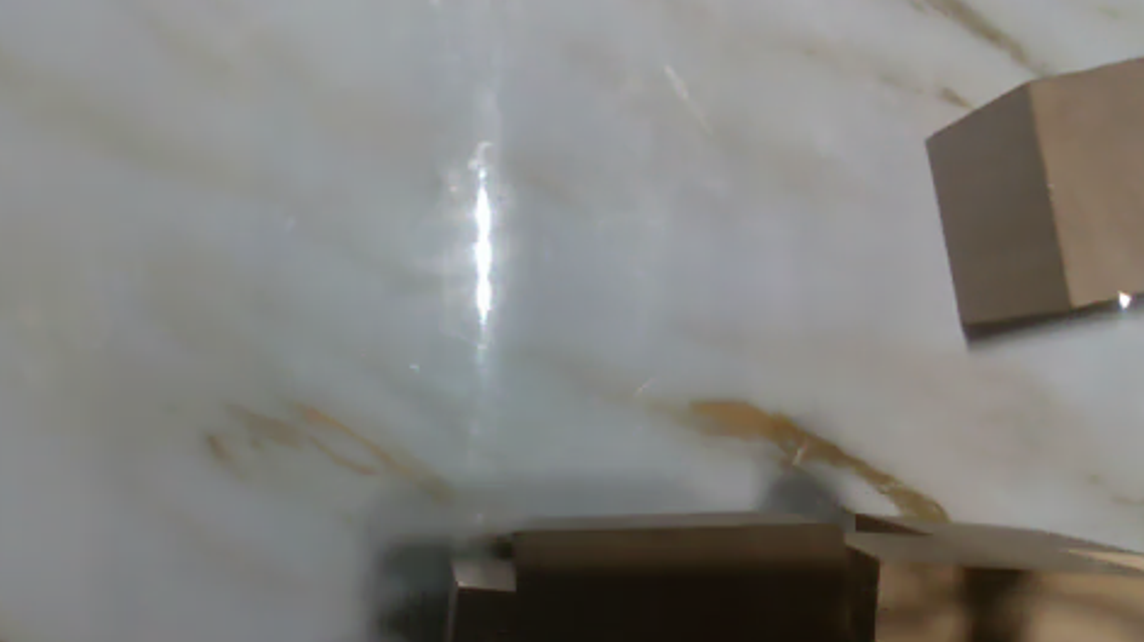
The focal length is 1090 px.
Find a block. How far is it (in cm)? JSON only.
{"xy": [1089, 168], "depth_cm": 27.2}
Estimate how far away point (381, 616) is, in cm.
32.7
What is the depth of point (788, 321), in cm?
33.1
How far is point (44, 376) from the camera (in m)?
0.323
